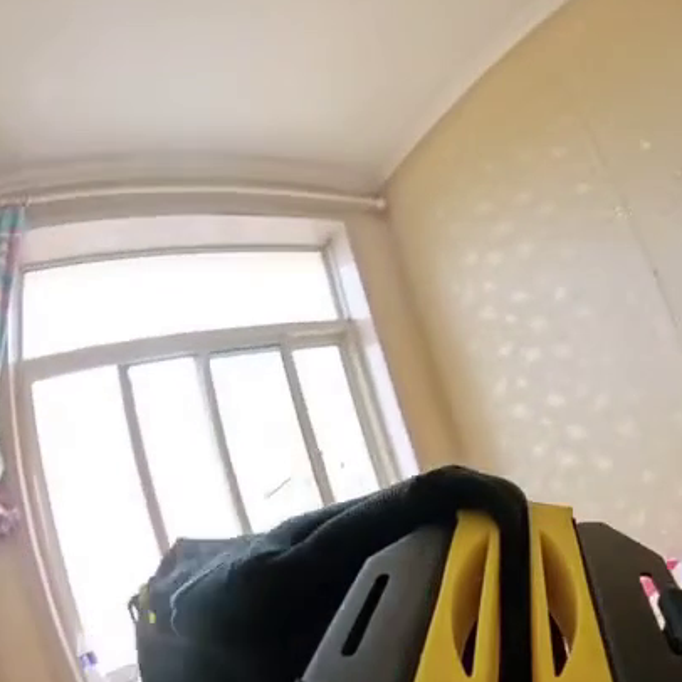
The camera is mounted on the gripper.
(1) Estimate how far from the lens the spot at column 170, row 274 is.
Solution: 2.98 meters
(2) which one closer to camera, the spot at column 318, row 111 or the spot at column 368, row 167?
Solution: The spot at column 318, row 111
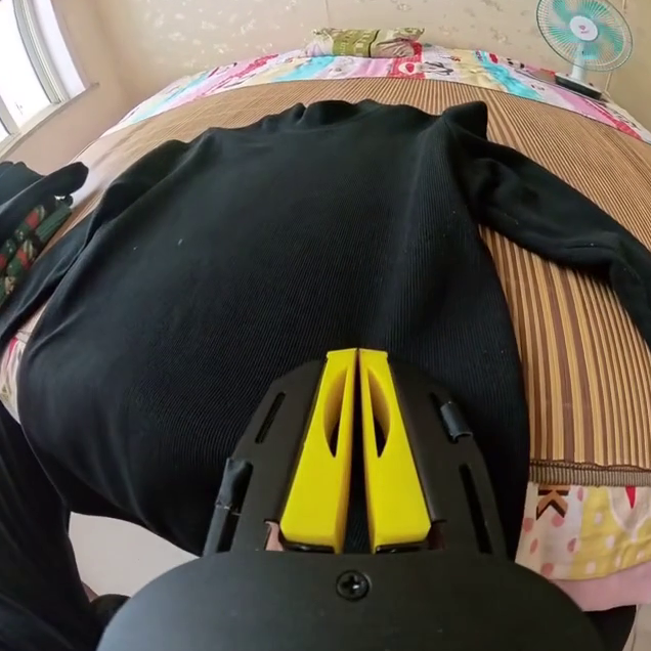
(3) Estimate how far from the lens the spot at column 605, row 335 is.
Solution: 0.17 meters
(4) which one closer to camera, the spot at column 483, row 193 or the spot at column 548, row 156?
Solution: The spot at column 483, row 193
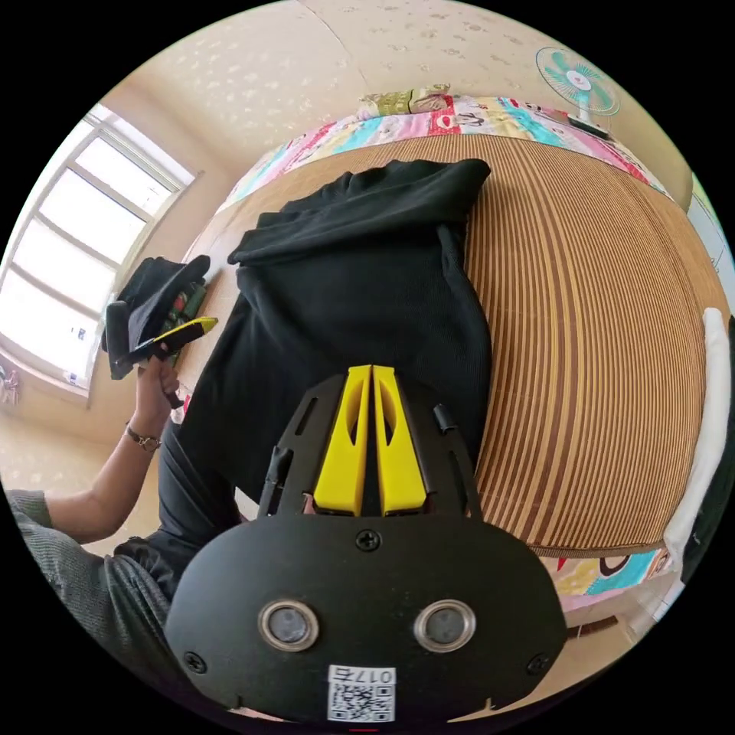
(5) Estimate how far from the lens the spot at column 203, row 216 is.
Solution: 1.24 meters
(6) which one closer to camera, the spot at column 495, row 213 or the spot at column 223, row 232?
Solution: The spot at column 495, row 213
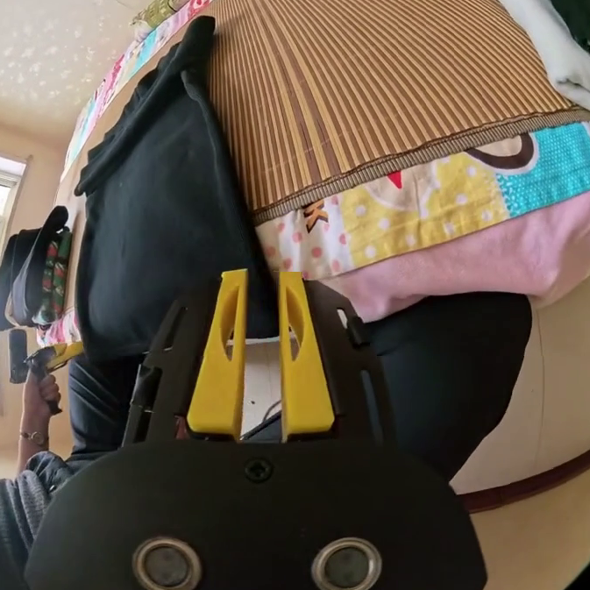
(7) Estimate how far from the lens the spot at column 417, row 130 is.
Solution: 0.17 meters
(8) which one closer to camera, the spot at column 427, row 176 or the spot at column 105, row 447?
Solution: The spot at column 427, row 176
